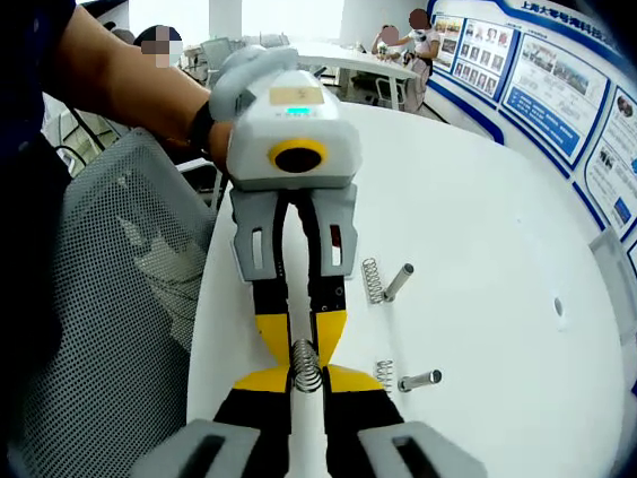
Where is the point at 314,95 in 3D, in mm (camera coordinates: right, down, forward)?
(-1, -67, 97)

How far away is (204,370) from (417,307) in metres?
0.234

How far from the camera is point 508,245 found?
1.107ft

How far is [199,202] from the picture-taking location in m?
0.281

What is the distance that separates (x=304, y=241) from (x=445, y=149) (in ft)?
1.607

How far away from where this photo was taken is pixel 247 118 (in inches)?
3.63

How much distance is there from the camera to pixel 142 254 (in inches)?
7.41

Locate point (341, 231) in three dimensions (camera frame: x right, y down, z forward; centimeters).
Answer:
(1.5, -0.5, 15.4)

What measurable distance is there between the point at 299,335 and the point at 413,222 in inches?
9.13

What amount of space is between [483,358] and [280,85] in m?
0.326

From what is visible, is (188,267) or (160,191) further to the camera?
(188,267)

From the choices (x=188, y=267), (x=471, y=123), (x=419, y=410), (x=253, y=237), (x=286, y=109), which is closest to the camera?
(x=286, y=109)

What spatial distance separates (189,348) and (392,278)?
250 millimetres

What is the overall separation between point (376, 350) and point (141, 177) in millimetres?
301

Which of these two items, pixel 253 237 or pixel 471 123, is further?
pixel 471 123

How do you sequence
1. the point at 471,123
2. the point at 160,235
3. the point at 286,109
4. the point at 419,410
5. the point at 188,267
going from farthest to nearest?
the point at 471,123
the point at 188,267
the point at 160,235
the point at 419,410
the point at 286,109

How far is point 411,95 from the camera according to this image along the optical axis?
2.027 meters

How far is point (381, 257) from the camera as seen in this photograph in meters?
0.287

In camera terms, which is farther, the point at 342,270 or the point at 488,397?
the point at 488,397

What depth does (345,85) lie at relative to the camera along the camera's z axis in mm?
2966

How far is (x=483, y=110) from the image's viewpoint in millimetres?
2027

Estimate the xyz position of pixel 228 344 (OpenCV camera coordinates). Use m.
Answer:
(-0.086, 0.100, 0.201)

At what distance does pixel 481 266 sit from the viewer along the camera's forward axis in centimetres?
29.8
